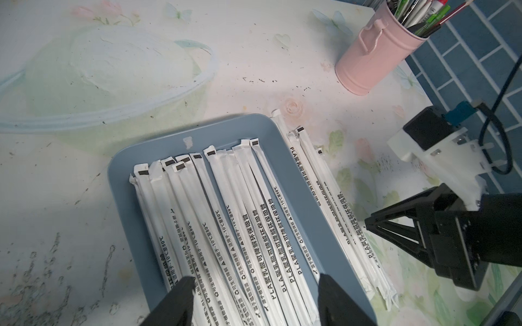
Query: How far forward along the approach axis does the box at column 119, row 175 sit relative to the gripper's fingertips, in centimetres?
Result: 9.1 centimeters
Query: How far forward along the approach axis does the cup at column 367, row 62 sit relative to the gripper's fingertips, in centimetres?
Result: 31.2 centimeters
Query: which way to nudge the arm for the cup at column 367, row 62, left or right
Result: right
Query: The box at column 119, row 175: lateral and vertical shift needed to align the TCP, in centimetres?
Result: 12.8 centimeters to the left; 1.0 centimeters up
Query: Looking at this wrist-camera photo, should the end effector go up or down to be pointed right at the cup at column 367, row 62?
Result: up
